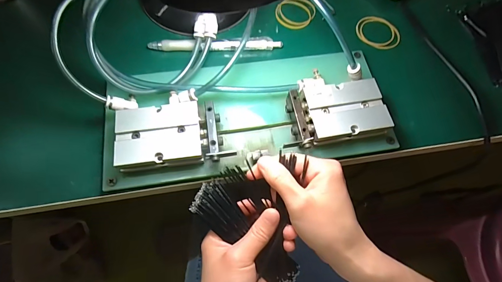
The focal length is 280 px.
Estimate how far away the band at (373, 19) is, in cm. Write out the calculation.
Edges: (356, 23), (399, 42)
Real size ≈ 5.7 cm
Size in pixels = √((399 − 356)² + (42 − 23)²) = 47 px
Distance = focal length × real size / size in pixels = 280 × 5.7 / 47 = 34.0 cm
